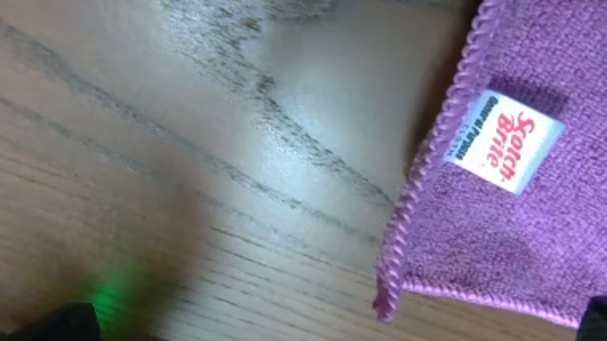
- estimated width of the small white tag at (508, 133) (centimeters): 2.1
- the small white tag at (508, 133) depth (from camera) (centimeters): 12.4
